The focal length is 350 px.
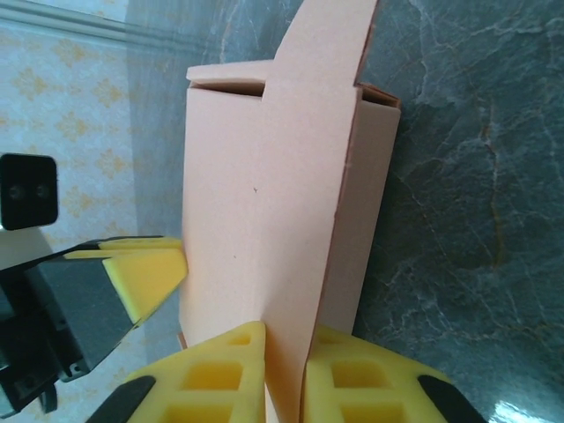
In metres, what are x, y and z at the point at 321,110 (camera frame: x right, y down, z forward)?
(0.007, -0.019, 0.068)

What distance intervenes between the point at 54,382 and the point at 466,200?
21.5cm

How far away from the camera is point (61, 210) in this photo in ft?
2.040

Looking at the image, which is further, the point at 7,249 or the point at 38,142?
the point at 38,142

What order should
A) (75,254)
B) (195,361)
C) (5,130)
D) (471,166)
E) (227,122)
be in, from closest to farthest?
1. (195,361)
2. (471,166)
3. (227,122)
4. (75,254)
5. (5,130)

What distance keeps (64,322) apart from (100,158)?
1.852ft

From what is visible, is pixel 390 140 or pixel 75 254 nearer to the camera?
pixel 390 140

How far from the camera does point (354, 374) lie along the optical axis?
0.072m

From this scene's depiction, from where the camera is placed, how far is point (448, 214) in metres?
0.098

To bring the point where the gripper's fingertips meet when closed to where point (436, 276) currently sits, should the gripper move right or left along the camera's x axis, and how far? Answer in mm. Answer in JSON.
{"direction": "right", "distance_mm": 45}

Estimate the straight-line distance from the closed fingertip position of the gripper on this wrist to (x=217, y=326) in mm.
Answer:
68

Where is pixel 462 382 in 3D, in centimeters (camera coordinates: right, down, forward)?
(5.0, 4.9, 9.7)

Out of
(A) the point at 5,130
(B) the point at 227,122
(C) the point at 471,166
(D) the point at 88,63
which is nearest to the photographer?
(C) the point at 471,166

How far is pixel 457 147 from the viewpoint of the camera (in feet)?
0.310

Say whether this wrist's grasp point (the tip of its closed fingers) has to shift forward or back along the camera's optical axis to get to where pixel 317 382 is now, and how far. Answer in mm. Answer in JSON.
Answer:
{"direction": "back", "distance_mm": 31}

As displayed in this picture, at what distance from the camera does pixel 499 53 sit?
0.084m

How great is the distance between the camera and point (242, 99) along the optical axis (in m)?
0.119

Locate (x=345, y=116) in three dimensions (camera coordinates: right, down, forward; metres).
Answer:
(0.011, -0.017, 0.063)

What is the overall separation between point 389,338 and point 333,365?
0.191 feet

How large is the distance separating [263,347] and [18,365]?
0.161 metres

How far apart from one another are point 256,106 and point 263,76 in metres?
0.011

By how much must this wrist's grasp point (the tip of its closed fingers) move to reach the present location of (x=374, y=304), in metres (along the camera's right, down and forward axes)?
(0.032, -0.001, 0.031)

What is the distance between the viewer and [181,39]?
32.2 cm

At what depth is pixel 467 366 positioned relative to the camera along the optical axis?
0.095 metres

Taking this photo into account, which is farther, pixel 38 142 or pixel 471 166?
pixel 38 142

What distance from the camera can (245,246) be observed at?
0.400 ft

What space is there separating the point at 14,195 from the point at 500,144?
0.741 ft
